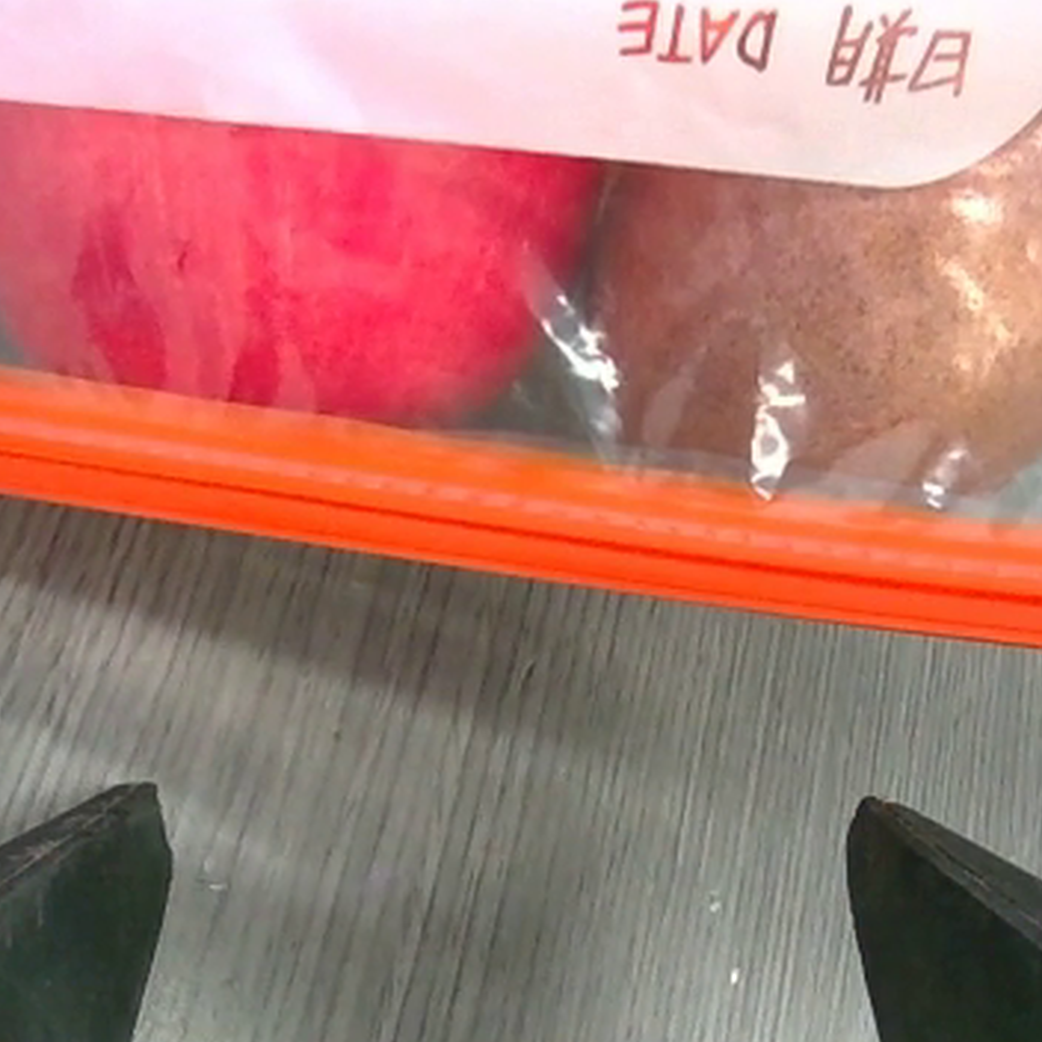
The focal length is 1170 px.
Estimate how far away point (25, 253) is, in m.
0.110
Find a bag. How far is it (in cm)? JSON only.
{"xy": [1010, 306], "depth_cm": 10.5}
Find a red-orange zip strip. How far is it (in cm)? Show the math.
Pixel: (492, 507)
Edges: (510, 573), (528, 450)
Apparent size = √((528 − 510)² + (573 − 450)²) = 124 px
True size ≈ 1.2 cm
Distance from the camera = focal length × true size / apparent size = 1170 × 1.2 / 124 = 11.3 cm
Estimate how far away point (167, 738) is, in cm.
15.5
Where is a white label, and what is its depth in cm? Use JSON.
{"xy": [794, 72], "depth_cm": 9.4}
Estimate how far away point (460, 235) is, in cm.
10.8
